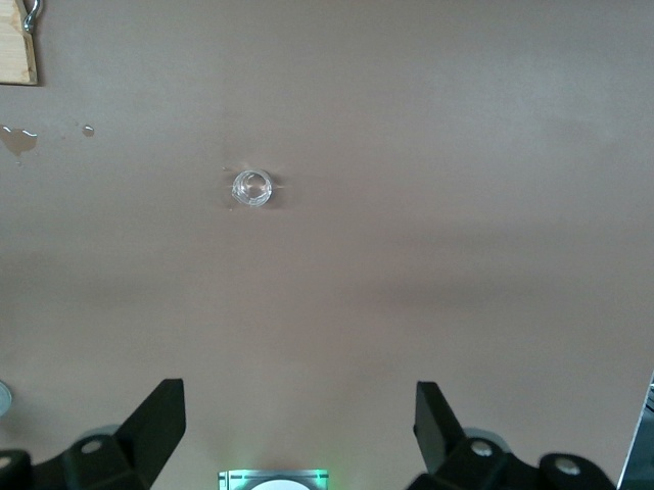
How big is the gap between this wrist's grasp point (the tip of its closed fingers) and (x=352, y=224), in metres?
0.446

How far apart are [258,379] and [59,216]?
0.388 m

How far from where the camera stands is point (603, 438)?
0.744m

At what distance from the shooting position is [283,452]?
70.0 cm

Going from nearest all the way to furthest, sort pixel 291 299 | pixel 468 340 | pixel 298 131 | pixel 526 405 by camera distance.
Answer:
pixel 298 131
pixel 291 299
pixel 468 340
pixel 526 405

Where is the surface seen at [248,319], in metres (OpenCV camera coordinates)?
(-0.128, 0.114, 0.626)

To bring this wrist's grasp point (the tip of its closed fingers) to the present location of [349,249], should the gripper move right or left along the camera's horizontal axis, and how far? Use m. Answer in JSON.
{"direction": "right", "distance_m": 0.042}

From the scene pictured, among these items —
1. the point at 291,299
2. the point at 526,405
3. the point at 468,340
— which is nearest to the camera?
the point at 291,299

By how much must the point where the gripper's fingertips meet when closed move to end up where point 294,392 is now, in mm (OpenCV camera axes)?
(-48, 187, 505)

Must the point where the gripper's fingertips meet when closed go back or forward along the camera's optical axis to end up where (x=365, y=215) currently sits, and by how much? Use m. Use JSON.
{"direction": "forward", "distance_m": 0.432}

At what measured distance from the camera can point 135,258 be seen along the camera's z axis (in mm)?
589

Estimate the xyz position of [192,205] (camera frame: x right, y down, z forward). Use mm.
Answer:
(-199, -60, 574)

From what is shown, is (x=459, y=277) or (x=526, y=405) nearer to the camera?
(x=459, y=277)

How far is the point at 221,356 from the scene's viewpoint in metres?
0.641

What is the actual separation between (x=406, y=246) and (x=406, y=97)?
0.716ft

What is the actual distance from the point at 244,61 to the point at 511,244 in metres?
0.481

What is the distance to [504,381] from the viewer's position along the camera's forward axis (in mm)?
693

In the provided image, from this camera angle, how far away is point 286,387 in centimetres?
66.4

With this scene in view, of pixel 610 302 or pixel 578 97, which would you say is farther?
pixel 610 302

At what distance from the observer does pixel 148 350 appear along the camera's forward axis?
63.0 centimetres

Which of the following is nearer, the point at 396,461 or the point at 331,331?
the point at 331,331

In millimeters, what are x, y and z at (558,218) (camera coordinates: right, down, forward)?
(361, -44, 619)

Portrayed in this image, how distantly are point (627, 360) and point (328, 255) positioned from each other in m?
0.576

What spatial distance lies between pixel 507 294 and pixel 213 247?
1.562ft

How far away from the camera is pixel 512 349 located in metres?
0.676

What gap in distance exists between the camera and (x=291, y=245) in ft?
1.966

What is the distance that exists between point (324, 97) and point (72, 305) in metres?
0.492
